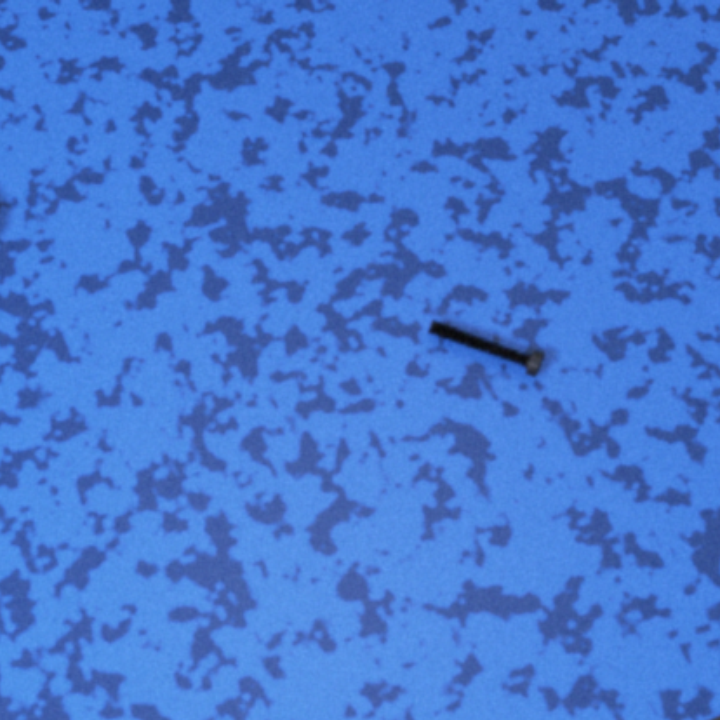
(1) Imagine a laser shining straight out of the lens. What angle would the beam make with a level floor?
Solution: roughly 61°
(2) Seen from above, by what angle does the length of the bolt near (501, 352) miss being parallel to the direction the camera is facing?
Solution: roughly 72°
